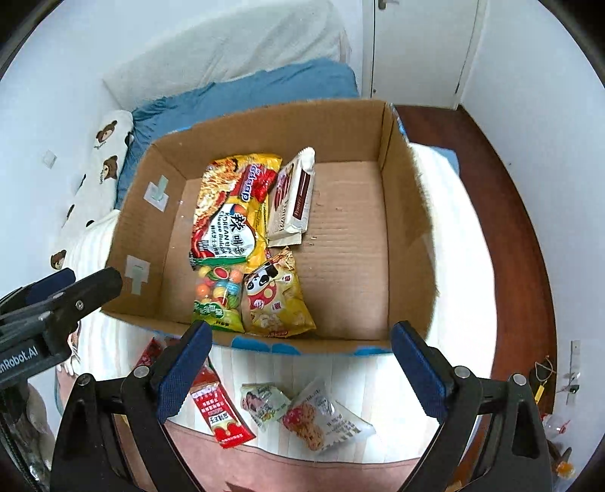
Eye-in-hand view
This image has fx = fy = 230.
Can you tell how far pixel (192,313) is from the camera? (Unit: cm) A rough figure will do. About 26 centimetres from the camera.
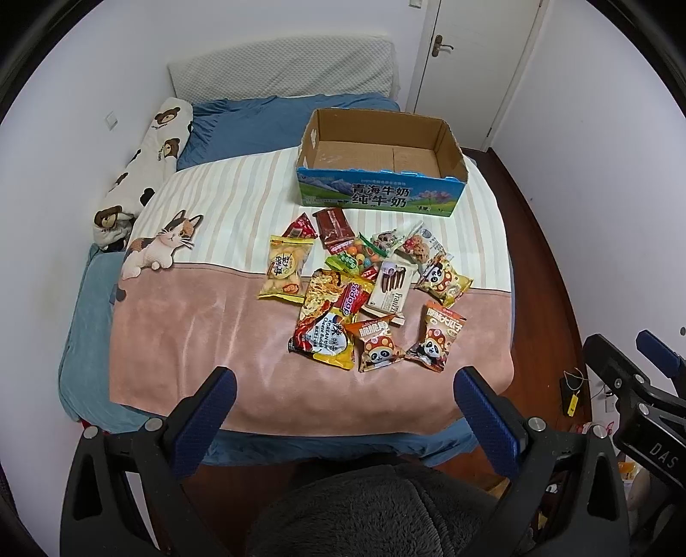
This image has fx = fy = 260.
Can you tell how far pixel (459,229) is from the camera? (Unit: cm) A rough figure will do. About 51 centimetres from the camera.
